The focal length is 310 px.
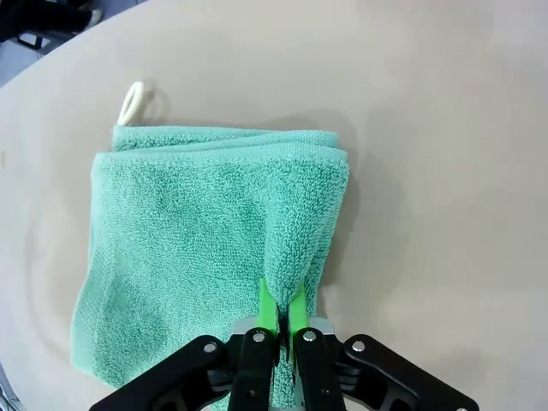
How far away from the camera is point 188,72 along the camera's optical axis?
177mm

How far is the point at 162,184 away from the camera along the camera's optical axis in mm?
154

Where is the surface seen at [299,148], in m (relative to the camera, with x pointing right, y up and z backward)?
(0.010, 0.026, -0.129)

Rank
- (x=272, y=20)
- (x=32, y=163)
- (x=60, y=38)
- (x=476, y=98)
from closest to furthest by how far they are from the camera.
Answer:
(x=476, y=98) < (x=272, y=20) < (x=32, y=163) < (x=60, y=38)

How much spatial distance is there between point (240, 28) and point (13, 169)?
1.031 feet

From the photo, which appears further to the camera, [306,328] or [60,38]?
[60,38]

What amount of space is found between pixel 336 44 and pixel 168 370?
16.6cm

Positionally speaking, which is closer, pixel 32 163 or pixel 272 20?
pixel 272 20

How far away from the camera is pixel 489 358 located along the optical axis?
0.453 ft

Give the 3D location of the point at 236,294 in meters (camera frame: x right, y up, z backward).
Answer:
(-0.020, -0.043, -0.155)

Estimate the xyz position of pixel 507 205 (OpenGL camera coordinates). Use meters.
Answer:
(0.119, 0.003, -0.128)

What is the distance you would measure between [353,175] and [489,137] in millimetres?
76

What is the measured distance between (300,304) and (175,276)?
74mm

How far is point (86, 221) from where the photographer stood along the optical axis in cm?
22.4

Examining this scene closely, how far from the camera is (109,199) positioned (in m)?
0.164

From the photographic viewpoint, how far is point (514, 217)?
0.418 feet

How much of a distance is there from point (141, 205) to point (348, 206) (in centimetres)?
11.0

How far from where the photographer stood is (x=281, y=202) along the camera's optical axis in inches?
5.08

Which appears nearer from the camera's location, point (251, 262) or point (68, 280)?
point (251, 262)

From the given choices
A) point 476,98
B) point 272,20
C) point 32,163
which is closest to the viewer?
point 476,98

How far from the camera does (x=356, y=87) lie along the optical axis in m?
0.147

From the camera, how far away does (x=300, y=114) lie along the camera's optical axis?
0.519 feet

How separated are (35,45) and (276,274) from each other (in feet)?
7.074
